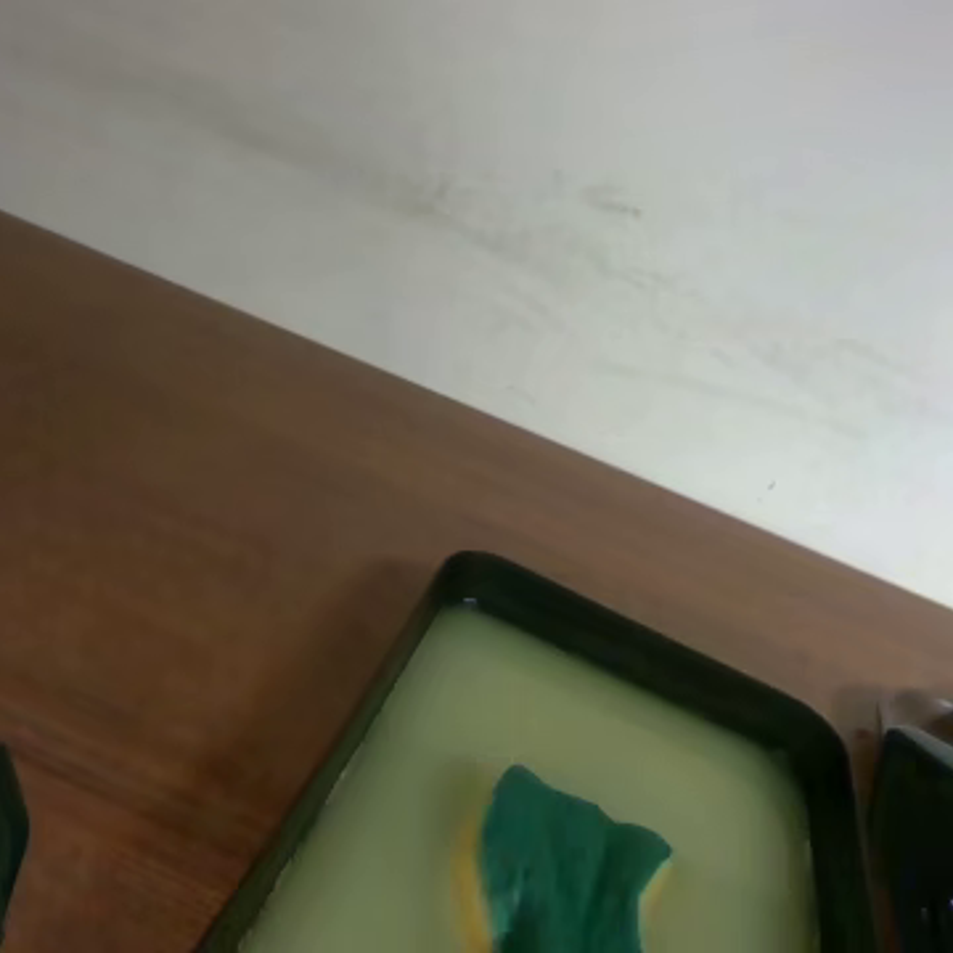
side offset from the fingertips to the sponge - 37 millimeters to the right
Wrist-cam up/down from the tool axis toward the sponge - down
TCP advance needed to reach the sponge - 142 millimeters
